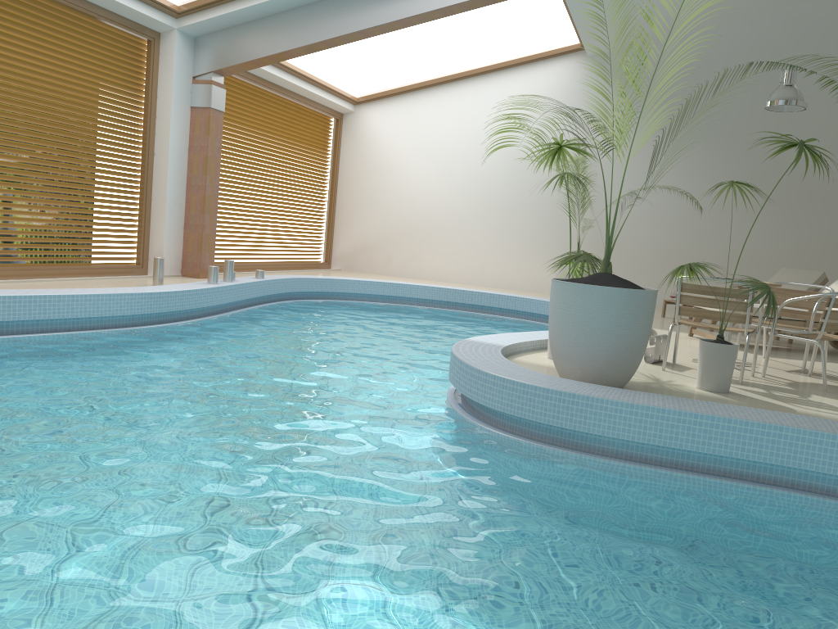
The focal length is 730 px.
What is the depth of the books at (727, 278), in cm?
601.7
